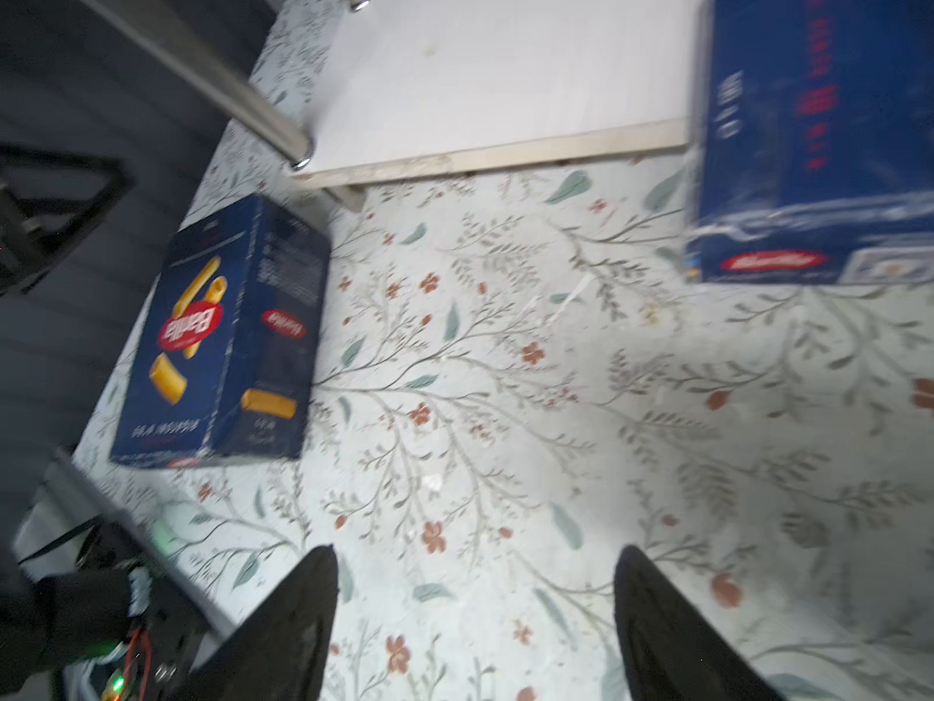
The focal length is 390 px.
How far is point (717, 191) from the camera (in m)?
0.128
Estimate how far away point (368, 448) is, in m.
0.286
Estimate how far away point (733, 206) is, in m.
0.124
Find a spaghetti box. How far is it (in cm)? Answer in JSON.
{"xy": [219, 384], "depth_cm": 26.9}
